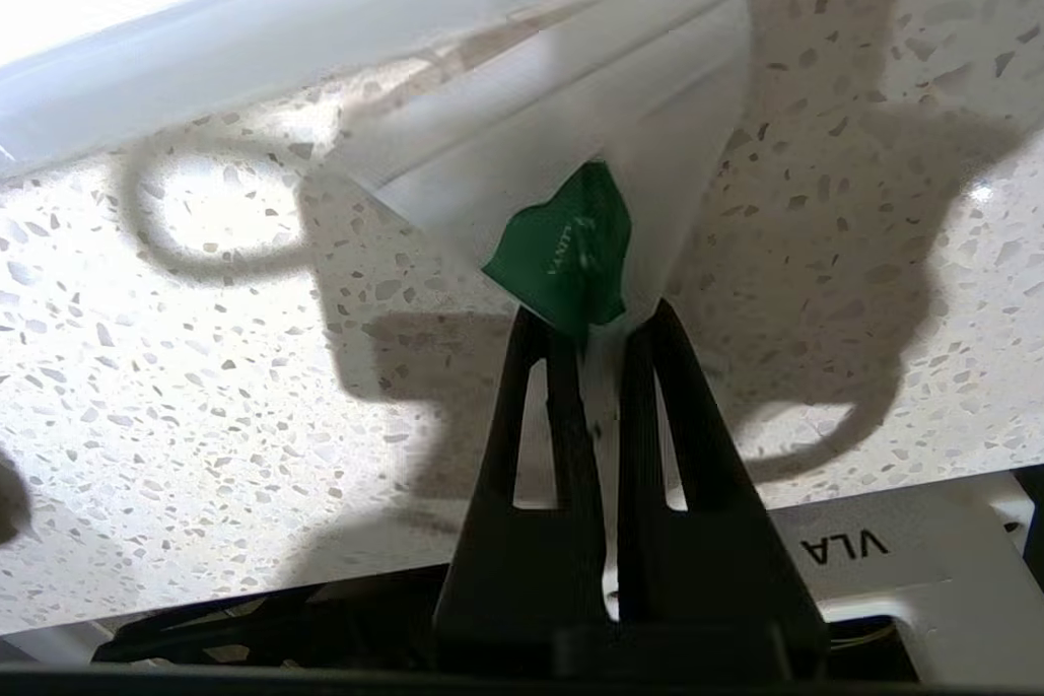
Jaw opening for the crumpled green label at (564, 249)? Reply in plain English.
roughly 2.3 centimeters

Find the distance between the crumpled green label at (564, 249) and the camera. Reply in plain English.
Maybe 10.9 centimeters.

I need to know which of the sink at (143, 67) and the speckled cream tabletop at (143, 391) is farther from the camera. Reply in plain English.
The speckled cream tabletop is the farther one.

